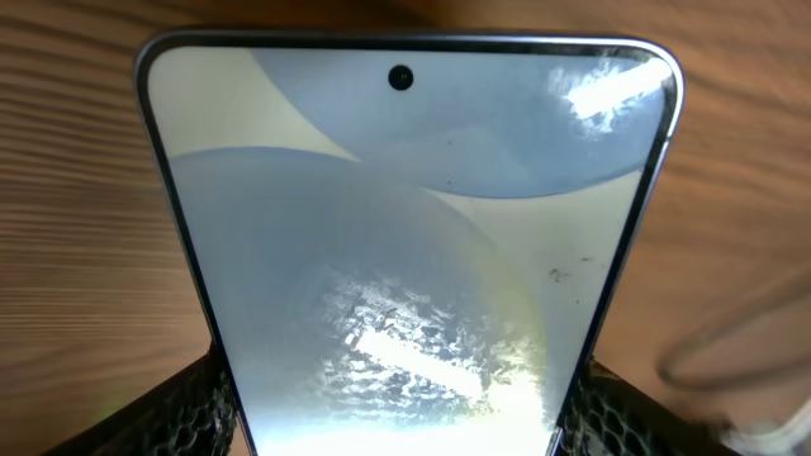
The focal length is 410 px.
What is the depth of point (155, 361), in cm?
19.7
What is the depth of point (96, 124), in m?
0.11
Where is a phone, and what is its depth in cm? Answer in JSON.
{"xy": [409, 172], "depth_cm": 6.1}
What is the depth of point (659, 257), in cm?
20.8
